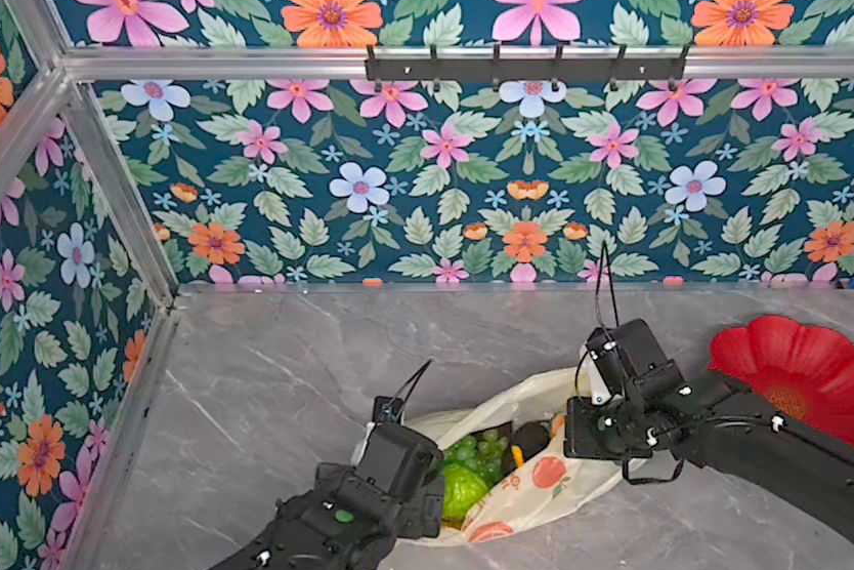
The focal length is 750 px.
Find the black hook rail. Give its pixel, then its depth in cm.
(497, 69), 94.4 cm
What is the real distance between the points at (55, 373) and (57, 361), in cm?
1.8
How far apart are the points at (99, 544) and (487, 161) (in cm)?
73.7
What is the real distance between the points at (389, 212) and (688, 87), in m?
0.468
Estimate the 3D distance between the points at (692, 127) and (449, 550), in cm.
66.4
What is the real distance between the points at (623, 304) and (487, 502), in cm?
48.4
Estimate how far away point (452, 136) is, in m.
1.058
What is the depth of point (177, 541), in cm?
95.7
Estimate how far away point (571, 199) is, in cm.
114.2
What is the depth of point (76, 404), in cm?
103.3
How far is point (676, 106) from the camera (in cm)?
102.1
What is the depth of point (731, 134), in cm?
105.6
